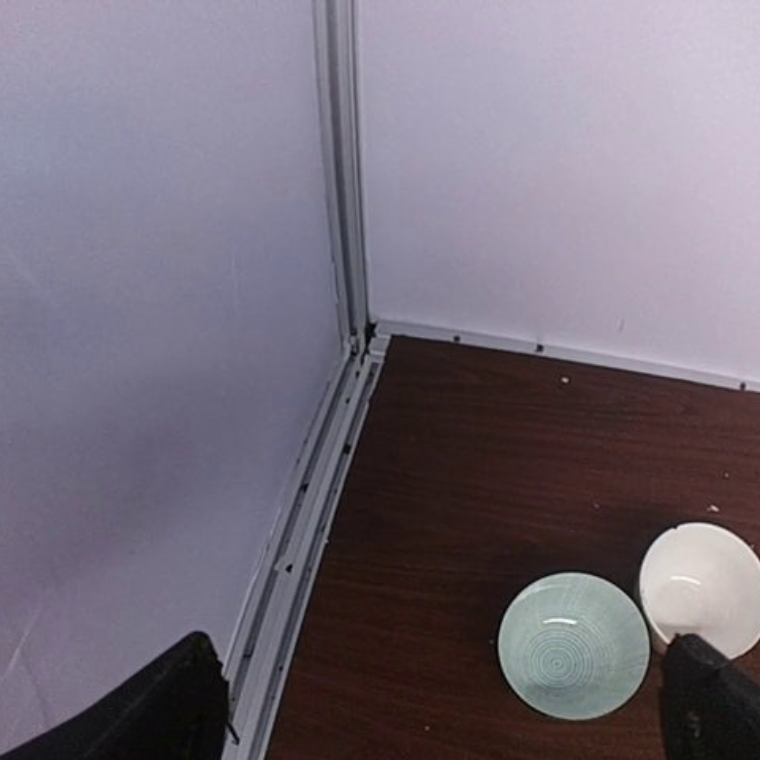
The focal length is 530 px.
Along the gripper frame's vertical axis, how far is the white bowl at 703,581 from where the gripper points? Down: 217 millimetres.
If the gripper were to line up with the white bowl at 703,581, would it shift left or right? Right.
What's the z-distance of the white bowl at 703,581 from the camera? 393 millimetres.
